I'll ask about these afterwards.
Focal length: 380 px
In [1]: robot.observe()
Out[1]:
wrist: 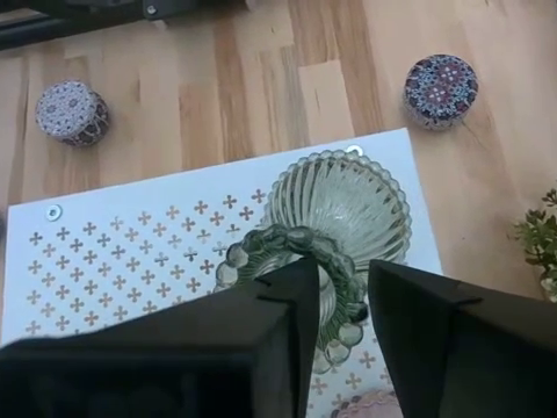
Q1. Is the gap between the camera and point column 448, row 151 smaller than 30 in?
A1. yes

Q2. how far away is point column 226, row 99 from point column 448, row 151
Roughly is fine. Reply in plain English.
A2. Around 9 in.

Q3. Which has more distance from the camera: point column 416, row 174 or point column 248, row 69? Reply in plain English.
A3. Farther: point column 248, row 69

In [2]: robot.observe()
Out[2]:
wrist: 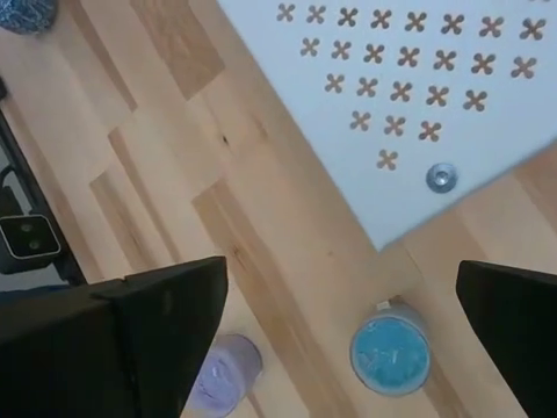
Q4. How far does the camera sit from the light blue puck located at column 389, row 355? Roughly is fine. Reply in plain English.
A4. It's about 9 in away.

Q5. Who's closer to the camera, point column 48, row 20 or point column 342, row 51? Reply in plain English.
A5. Point column 342, row 51 is closer to the camera.

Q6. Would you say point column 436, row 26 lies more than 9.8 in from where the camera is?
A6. no

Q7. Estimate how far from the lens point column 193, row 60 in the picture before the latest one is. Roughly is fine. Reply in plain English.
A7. I'd say 17 in.

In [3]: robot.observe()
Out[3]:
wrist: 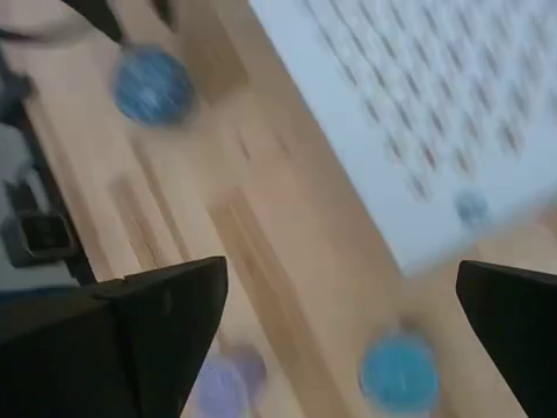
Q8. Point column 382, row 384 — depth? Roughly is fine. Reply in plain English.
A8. Maybe 9 in.

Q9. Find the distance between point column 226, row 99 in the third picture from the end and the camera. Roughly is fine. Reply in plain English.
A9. Around 16 in.

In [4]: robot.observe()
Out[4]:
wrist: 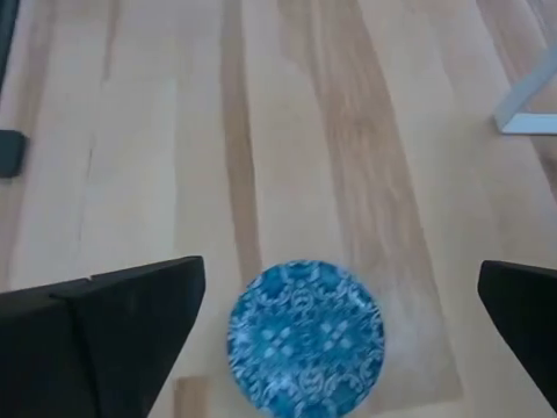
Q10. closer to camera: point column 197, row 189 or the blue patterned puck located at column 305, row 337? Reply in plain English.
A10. Going with the blue patterned puck located at column 305, row 337.

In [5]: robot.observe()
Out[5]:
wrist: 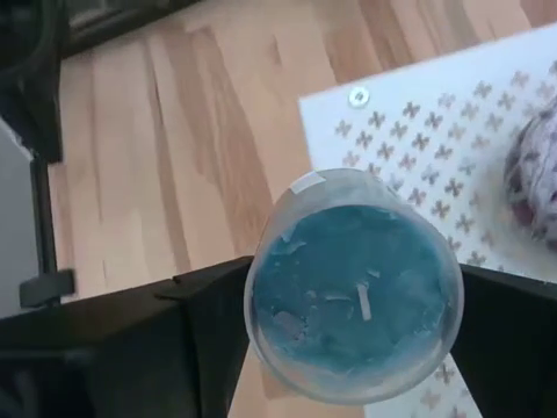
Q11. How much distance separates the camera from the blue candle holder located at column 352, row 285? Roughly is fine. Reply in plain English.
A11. It's about 3 in away.

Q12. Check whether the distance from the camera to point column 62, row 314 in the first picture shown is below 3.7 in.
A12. no

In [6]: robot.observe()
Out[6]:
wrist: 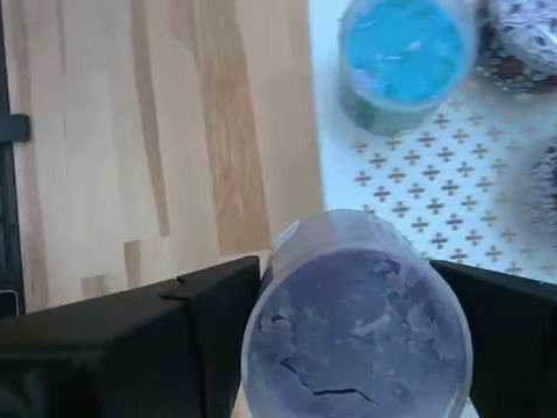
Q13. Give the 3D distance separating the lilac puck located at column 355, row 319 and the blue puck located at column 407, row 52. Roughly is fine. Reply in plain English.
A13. Approximately 4 in.

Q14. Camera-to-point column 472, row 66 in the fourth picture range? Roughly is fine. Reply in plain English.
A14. Roughly 10 in from the viewpoint.

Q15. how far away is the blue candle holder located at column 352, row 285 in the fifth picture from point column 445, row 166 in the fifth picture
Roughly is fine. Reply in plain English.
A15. Straight line: 4 in.

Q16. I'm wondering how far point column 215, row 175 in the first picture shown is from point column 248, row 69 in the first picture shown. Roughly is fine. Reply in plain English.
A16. Roughly 9 in.

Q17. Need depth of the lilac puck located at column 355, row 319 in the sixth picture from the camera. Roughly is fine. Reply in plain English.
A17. Around 3 in.

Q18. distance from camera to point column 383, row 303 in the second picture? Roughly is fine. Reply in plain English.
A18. Close to 11 in.

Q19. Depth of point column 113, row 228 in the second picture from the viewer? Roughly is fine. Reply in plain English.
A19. It's about 15 in away.

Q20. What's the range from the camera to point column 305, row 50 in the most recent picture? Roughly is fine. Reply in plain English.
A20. Close to 14 in.

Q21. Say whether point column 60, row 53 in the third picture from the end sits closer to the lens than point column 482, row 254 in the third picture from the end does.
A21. no

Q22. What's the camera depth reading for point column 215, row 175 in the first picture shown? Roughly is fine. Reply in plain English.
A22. About 8 in.

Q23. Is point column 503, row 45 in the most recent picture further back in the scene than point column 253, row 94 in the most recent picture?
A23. no

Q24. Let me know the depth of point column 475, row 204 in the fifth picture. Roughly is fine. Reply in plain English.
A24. Point column 475, row 204 in the fifth picture sits about 6 in away.

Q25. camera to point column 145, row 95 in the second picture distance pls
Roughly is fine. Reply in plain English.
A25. It's roughly 14 in from the lens.

